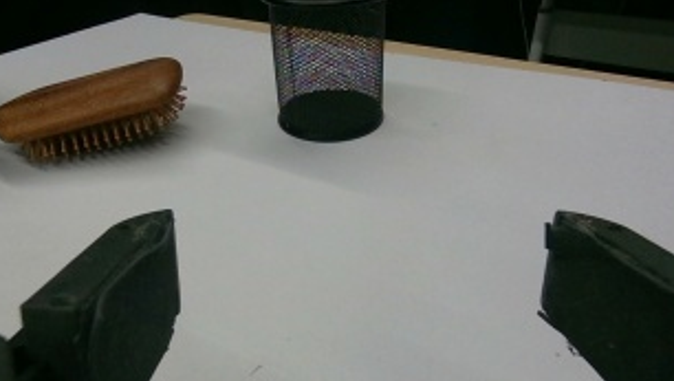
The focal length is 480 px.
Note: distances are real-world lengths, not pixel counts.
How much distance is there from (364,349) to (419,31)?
1946 millimetres

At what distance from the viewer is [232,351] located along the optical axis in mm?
200

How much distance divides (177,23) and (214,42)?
11.3 cm

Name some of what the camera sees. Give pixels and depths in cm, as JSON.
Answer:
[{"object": "pen cup", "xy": [331, 56], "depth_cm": 31.5}]

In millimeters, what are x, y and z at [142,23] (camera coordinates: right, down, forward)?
(-260, -223, 633)

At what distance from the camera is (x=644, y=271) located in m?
0.076

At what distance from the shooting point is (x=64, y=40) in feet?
1.910

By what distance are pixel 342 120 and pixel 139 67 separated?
15.0 centimetres

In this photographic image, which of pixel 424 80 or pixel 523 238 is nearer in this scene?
pixel 523 238

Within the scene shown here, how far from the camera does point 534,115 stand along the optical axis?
14.89 inches

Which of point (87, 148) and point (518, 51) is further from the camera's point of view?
point (518, 51)

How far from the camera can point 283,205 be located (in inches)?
11.31

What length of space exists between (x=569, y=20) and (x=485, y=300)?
149.7cm

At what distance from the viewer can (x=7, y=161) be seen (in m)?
0.338

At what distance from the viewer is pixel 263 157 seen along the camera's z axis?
0.336 meters

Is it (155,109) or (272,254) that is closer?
(272,254)

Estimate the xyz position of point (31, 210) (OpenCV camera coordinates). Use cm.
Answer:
(-18.9, 1.2, 28.7)

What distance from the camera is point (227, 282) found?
0.234 metres
